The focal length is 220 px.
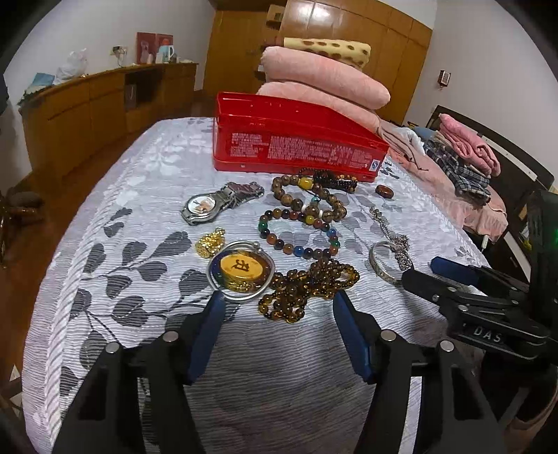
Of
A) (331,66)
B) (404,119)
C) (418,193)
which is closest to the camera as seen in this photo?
(418,193)

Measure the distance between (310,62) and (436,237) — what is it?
939 millimetres

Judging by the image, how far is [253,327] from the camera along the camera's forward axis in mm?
117

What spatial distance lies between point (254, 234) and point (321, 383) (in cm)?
12.2

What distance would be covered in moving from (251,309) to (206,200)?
0.335ft

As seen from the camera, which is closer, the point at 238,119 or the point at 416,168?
the point at 238,119

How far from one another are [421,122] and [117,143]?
365.2cm

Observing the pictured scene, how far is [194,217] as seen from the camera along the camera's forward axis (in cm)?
16.4

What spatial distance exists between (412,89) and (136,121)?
383.5 cm

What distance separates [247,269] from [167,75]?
7.952 ft

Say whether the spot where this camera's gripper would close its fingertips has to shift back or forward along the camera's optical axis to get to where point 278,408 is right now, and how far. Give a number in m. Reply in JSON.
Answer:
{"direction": "back", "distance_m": 0.046}

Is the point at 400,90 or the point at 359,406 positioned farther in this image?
the point at 400,90

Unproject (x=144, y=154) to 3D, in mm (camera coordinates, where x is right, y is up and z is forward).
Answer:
(-186, 116, 238)

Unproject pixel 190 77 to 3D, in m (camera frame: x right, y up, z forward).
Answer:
(-1.102, 1.993, 1.947)

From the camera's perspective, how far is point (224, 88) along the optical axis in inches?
120.81

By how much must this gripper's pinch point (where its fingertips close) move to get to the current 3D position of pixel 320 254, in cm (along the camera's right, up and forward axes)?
(3.3, 2.2, 3.5)

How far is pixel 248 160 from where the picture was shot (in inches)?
9.29

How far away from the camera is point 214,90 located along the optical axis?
310.4cm

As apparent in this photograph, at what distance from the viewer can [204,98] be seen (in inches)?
110.65

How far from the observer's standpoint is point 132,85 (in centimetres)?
113.2

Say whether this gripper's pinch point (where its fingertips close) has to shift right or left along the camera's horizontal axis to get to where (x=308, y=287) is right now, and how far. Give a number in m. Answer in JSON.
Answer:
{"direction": "right", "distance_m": 0.019}

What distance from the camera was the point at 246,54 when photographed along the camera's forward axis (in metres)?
2.607

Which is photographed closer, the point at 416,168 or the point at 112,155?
the point at 416,168

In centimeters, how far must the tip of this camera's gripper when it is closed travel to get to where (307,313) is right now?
2.3

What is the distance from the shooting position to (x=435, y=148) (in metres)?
1.004

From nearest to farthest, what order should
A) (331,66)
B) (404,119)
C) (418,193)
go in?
1. (418,193)
2. (331,66)
3. (404,119)

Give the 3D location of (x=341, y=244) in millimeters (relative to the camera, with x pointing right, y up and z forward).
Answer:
(56, -6, 187)
